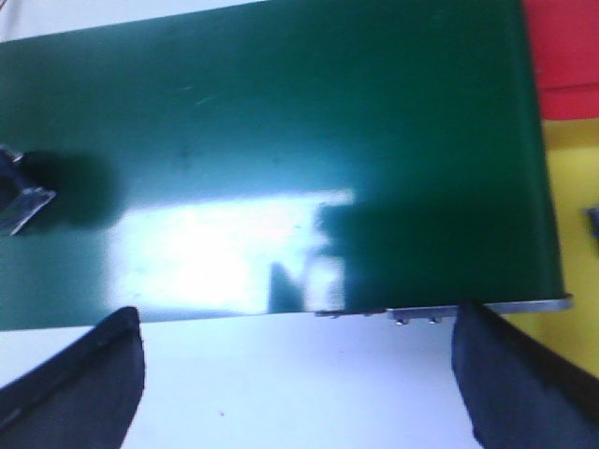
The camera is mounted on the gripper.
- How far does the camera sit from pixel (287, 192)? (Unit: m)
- About 0.215 meters
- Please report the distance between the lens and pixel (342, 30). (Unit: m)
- About 0.213 meters
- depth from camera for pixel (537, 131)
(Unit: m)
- About 0.204 meters
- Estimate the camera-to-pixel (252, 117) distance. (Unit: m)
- About 0.218 meters
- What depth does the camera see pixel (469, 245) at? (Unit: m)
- About 0.205 meters
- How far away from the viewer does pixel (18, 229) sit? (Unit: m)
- About 0.232 meters
